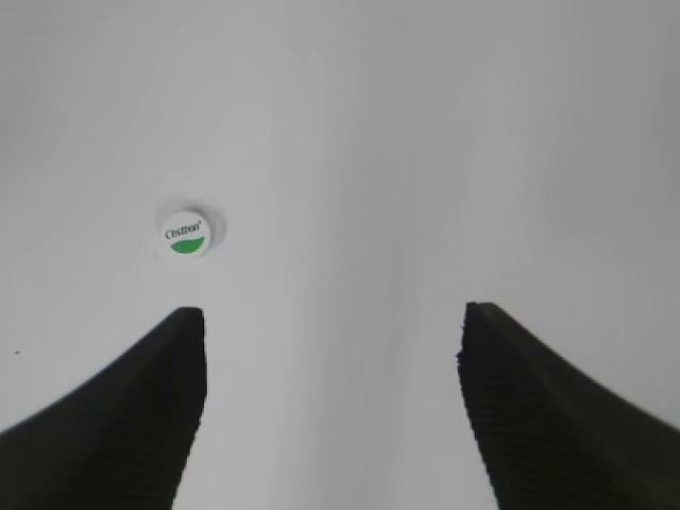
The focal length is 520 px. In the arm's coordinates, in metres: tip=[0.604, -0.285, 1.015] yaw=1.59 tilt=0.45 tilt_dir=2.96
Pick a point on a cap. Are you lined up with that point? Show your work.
Cap: pixel (187, 231)
Spot straight below the gripper: (298, 281)
Error right in the picture ≈ -0.067 m
Error up in the picture ≈ 0.032 m
Picture right, in the arm's axes = (cos(yaw), sin(yaw)) = (cos(1.59), sin(1.59)) = (-0.019, 1.000)
Picture up, in the arm's axes = (-sin(yaw), cos(yaw)) = (-1.000, -0.019)
Move = error right * picture right + error up * picture up = -0.067 * (-0.019, 1.000) + 0.032 * (-1.000, -0.019) = (-0.031, -0.068) m
Target = tip + move = (0.604, -0.285) + (-0.031, -0.068) = (0.573, -0.353) m
Length of the move = sqrt((-0.031)^2 + (-0.068)^2) = 0.075 m
Lined up (within 0.02 m)? 0.075 >= 0.02, so no
